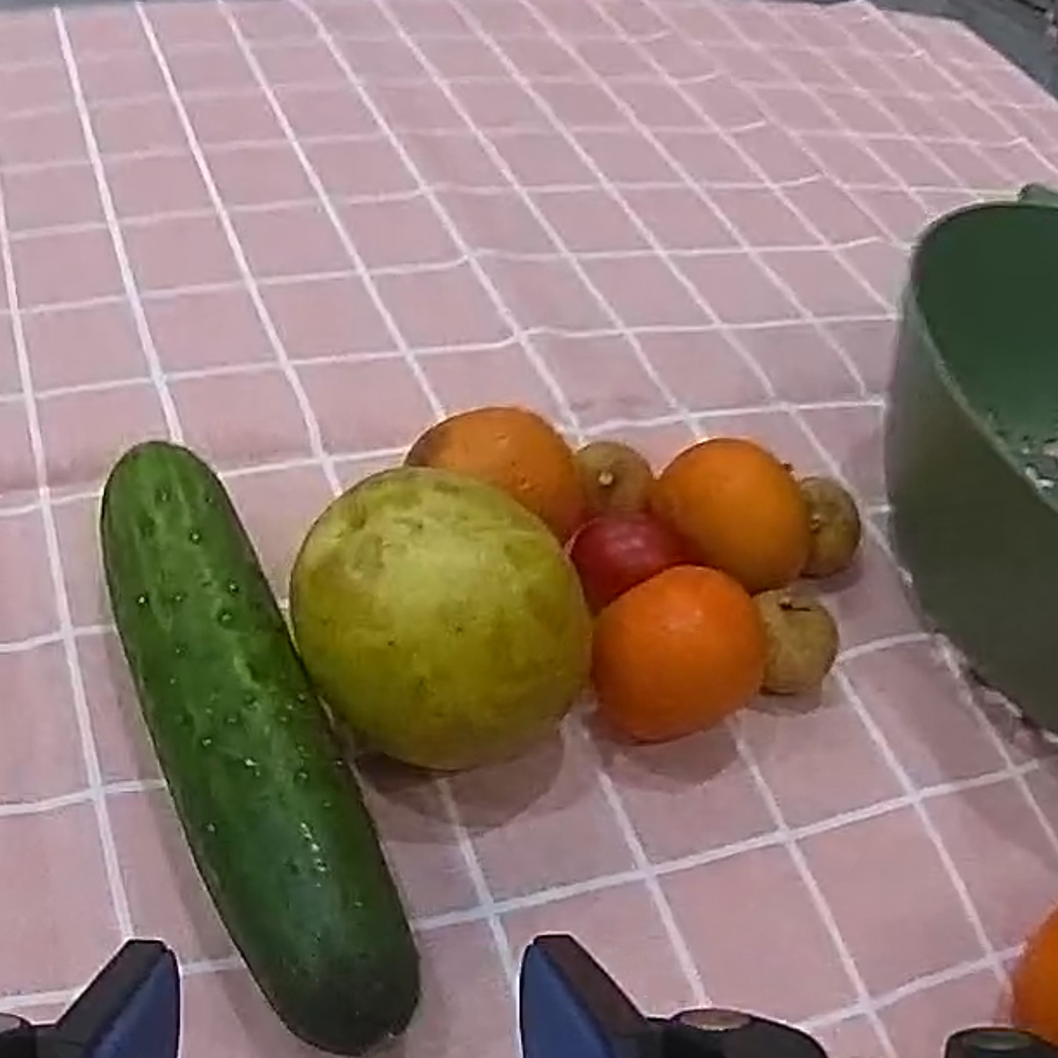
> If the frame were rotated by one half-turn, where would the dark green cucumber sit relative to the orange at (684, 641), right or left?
right
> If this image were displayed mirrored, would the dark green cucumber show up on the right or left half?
right
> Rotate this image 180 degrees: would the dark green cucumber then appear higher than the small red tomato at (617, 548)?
yes
